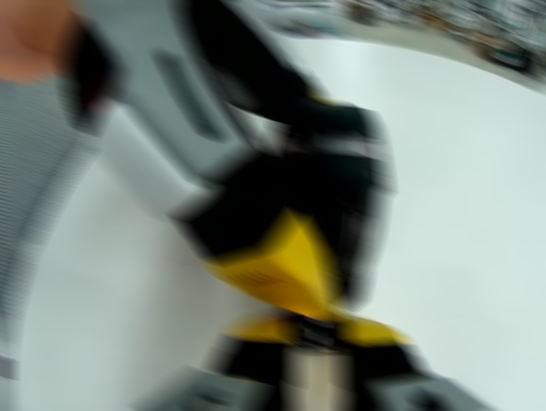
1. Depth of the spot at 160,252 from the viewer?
~6.3 inches
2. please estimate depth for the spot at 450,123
~8.8 inches
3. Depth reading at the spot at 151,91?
~1.8 inches
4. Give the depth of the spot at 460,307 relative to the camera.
~4.5 inches
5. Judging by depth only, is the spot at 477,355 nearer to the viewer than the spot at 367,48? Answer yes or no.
yes
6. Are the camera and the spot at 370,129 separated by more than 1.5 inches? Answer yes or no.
yes
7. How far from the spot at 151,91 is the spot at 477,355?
~7.5 inches
